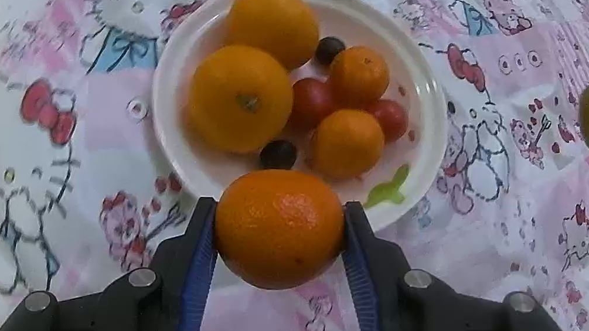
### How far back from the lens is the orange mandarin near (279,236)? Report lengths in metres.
I'd say 0.096 m.

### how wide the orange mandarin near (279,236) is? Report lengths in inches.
About 1.5 in, judging by the image.

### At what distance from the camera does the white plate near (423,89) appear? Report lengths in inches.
Close to 9.9 in.

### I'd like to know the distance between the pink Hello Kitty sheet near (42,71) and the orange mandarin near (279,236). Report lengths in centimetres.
approx 20.1 cm

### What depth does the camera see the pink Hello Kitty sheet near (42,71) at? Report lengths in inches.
8.0 in from the camera.

